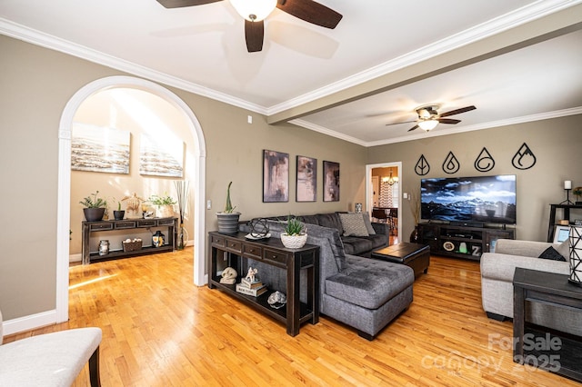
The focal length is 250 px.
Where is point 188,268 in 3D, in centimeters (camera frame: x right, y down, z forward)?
(-176, 129, 426)

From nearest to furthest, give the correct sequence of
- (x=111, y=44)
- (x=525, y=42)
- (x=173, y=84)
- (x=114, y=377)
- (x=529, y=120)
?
(x=114, y=377) → (x=525, y=42) → (x=111, y=44) → (x=173, y=84) → (x=529, y=120)

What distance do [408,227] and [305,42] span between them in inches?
199

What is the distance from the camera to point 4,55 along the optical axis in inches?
88.5

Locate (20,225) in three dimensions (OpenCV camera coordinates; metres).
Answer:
(-2.52, 0.30, 2.30)

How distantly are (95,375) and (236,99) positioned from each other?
352 centimetres

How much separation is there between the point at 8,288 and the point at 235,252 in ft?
6.68

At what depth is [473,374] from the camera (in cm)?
177

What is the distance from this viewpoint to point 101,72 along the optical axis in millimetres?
2746

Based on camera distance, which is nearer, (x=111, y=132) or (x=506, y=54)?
(x=506, y=54)

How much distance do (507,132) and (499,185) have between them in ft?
3.51

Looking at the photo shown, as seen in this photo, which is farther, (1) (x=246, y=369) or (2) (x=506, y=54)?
(2) (x=506, y=54)

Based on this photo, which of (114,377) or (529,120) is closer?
(114,377)

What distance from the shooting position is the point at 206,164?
3.54 metres

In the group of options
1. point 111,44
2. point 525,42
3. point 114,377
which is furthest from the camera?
point 111,44

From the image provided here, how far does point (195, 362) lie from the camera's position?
1.88 m

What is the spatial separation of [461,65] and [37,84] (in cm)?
412

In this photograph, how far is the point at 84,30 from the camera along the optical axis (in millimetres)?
2334

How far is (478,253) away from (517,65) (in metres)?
3.41

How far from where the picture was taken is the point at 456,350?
2055mm

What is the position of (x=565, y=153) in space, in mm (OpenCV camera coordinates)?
(4745, -700, 4281)

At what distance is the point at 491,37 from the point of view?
2172 mm

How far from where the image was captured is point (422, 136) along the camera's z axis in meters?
5.83
